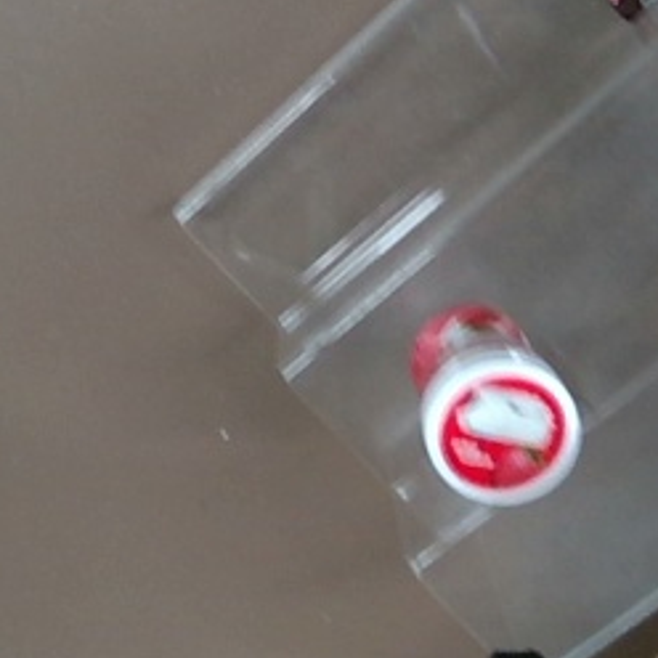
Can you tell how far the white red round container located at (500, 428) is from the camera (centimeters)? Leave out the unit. 36.3
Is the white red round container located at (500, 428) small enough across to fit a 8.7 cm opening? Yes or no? Yes
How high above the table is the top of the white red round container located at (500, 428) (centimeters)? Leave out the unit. 17.3
